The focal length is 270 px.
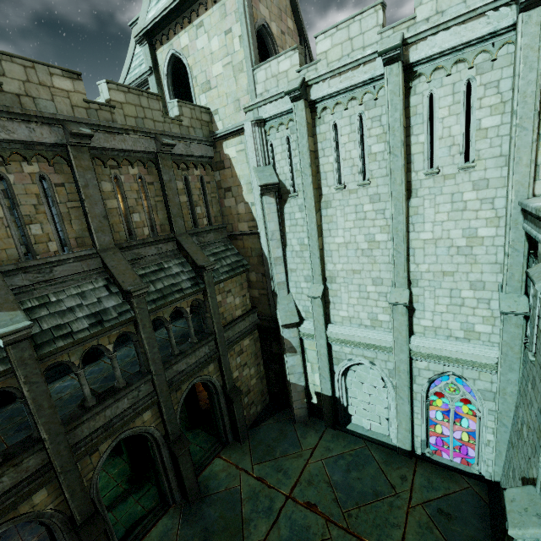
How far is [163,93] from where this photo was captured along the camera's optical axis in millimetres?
14781

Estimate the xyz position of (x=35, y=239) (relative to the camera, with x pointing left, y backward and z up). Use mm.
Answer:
(7098, -8156, 930)

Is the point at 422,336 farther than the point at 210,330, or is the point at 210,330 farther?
the point at 210,330

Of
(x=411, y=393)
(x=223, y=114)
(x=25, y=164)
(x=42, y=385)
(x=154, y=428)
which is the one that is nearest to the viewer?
(x=42, y=385)

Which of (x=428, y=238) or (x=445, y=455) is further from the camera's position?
(x=445, y=455)

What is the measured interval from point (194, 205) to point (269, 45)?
28.5ft

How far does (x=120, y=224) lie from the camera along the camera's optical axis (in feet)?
33.4

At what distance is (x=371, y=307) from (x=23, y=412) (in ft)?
46.2

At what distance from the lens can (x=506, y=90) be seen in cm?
767

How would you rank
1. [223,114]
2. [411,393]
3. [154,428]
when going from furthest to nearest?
[223,114] → [411,393] → [154,428]

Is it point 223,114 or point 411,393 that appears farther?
point 223,114

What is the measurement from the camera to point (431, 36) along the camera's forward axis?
8094 millimetres

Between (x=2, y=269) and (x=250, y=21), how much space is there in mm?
12766

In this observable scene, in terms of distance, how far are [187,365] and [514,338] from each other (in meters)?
11.6

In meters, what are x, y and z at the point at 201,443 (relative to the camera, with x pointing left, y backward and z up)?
(3.59, -14.08, -9.00)

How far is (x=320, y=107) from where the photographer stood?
10.6 m

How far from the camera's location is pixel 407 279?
33.4 ft

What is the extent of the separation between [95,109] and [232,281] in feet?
27.7

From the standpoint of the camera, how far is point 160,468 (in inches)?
419

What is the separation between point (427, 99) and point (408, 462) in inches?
548

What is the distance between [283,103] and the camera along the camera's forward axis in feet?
36.6

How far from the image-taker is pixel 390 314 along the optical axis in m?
10.9

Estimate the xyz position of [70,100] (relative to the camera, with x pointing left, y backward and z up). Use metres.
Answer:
(6.38, -8.63, 5.44)
